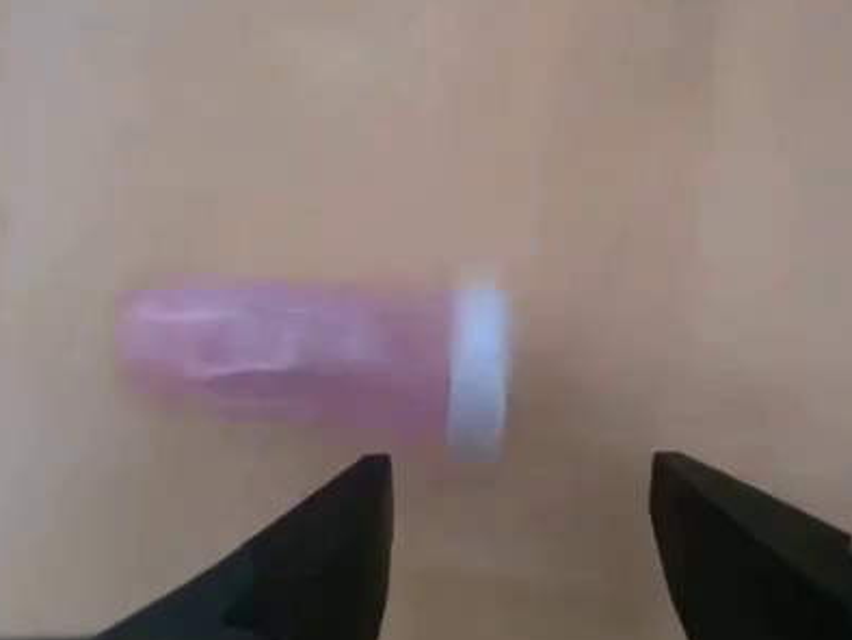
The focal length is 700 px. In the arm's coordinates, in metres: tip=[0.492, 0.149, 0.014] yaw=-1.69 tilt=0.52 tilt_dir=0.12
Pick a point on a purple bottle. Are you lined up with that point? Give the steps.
Purple bottle: pixel (310, 362)
Where the gripper would land: (529, 484)
Offset right in the image ≈ -0.042 m
Offset up in the image ≈ 0.023 m
Image right, in the arm's axes = (cos(yaw), sin(yaw)) = (cos(-1.69), sin(-1.69)) = (-0.119, -0.993)
Image up, in the arm's axes = (-sin(yaw), cos(yaw)) = (0.993, -0.119)
Move = offset right × image right + offset up × image up = -0.042 × (-0.119, -0.993) + 0.023 × (0.993, -0.119) = (0.028, 0.039) m
Goal = tip + move = (0.492, 0.149) + (0.028, 0.039) = (0.520, 0.188) m
Distance to move = √(0.028² + 0.039²) = 0.048 m
Lined up (within 0.02 m)? 0.048 ≥ 0.02, so no
